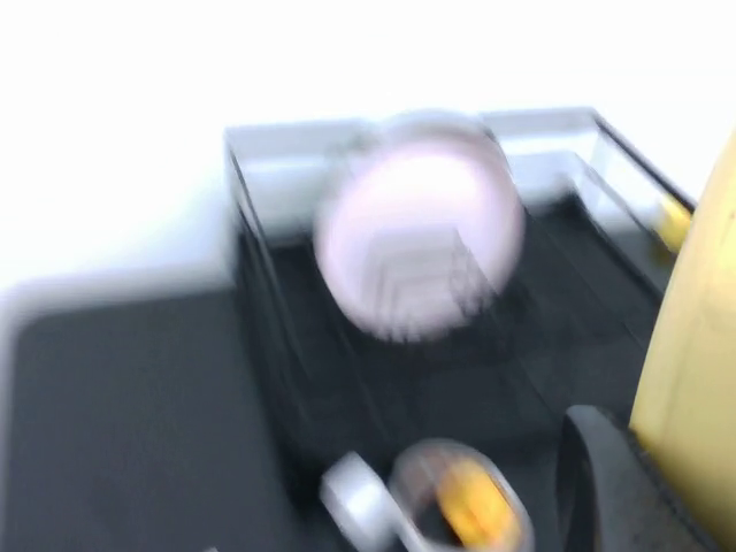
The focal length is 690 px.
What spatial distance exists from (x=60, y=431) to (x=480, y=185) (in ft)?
1.43

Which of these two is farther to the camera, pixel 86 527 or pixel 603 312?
pixel 603 312

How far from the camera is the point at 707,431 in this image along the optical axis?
0.316 feet

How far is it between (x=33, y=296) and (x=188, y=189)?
7.92 inches

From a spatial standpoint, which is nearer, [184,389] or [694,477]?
[694,477]

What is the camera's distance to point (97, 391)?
0.65 meters

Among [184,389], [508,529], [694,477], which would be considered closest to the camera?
[694,477]

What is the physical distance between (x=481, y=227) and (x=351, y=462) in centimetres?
25.6

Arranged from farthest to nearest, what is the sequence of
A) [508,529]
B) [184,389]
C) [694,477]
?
[184,389] → [508,529] → [694,477]

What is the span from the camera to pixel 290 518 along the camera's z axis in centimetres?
55.6

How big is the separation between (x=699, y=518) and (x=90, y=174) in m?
0.68

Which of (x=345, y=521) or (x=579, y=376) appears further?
(x=579, y=376)

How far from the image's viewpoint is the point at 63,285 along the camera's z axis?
0.74 m

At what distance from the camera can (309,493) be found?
0.56 metres

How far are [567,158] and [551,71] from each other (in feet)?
0.37

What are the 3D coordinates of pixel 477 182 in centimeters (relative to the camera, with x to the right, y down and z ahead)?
(10.6, -9.6, 64.4)

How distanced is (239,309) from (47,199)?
0.22 m

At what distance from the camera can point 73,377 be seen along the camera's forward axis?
2.166 feet

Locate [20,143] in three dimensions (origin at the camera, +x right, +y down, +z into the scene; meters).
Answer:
(-0.315, -0.131, 0.642)

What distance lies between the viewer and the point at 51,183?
0.67 meters

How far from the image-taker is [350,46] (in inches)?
26.83

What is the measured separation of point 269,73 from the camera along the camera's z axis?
26.48 inches

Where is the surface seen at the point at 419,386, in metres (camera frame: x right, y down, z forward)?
(0.052, 0.095, 0.650)
